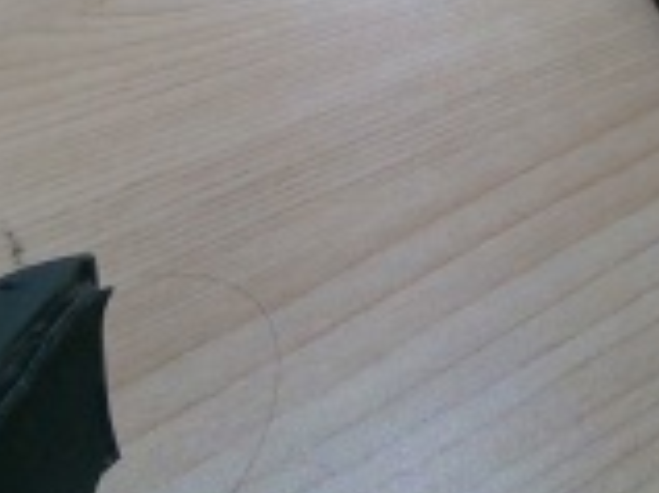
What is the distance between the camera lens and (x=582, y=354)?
0.180 m

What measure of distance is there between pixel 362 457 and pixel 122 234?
7.2cm

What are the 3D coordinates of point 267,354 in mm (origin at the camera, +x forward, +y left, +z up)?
(181, 12, -22)

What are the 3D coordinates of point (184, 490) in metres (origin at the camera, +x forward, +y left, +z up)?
(0.165, 0.027, -0.045)

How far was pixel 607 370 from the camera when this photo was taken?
17.8 cm

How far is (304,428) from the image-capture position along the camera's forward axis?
0.564ft

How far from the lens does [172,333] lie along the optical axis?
0.601 feet

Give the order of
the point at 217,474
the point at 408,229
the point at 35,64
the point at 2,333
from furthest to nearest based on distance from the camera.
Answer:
the point at 35,64
the point at 408,229
the point at 217,474
the point at 2,333

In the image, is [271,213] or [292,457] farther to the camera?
[271,213]

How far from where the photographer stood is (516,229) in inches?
7.74

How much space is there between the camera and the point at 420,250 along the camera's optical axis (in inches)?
7.65

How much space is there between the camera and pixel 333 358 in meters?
0.180

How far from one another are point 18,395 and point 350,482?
100 mm

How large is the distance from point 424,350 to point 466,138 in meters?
0.057

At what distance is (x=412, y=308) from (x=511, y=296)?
0.021m

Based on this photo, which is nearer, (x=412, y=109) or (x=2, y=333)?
(x=2, y=333)

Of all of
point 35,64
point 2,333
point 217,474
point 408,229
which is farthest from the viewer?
point 35,64

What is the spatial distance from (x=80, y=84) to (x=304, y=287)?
0.080 metres

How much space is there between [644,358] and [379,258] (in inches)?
2.27

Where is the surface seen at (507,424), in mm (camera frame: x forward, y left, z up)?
(172, -34, -34)

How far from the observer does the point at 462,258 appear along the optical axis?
193 mm

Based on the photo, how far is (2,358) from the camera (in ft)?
0.252

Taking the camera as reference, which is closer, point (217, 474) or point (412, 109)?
point (217, 474)
